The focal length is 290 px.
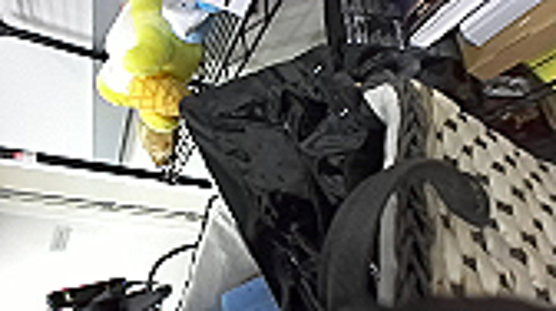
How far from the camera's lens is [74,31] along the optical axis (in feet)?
2.757

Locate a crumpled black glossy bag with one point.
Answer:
(282, 167)

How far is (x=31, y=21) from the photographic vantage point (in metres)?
0.826
